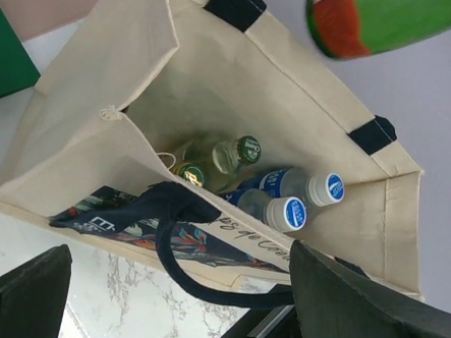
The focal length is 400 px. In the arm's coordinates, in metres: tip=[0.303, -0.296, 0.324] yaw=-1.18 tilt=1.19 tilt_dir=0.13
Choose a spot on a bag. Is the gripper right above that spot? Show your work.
Bag: pixel (134, 87)
Spot straight below the gripper: (12, 284)
Gap right in the image: about 0.006 m
Gap up in the image: about 0.098 m
Image right, in the arm's axes = (cos(yaw), sin(yaw)) = (cos(-1.18), sin(-1.18)) = (0.381, -0.925)
Image up, in the arm's axes = (-sin(yaw), cos(yaw)) = (0.925, 0.381)
Move = gap right * image right + gap up * image up = 0.006 * (0.381, -0.925) + 0.098 * (0.925, 0.381) = (0.093, 0.032) m
Goal = tip + move = (0.303, -0.296) + (0.093, 0.032) = (0.396, -0.264) m
Distance to move = sqrt(0.093^2 + 0.032^2) = 0.098 m
Lined up (within 0.02 m)? 0.098 >= 0.02, so no
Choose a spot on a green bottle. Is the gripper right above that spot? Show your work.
Green bottle: pixel (371, 5)
Spot straight below the gripper: (12, 284)
Gap right in the image: about 0.122 m
Gap up in the image: about 0.153 m
Image right, in the arm's axes = (cos(yaw), sin(yaw)) = (cos(-1.18), sin(-1.18)) = (0.381, -0.925)
Image up, in the arm's axes = (-sin(yaw), cos(yaw)) = (0.925, 0.381)
Move = gap right * image right + gap up * image up = 0.122 * (0.381, -0.925) + 0.153 * (0.925, 0.381) = (0.188, -0.055) m
Goal = tip + move = (0.303, -0.296) + (0.188, -0.055) = (0.491, -0.351) m
Distance to move = sqrt(0.188^2 + (-0.055)^2) = 0.196 m
Lined up (within 0.02 m)? 0.196 >= 0.02, so no
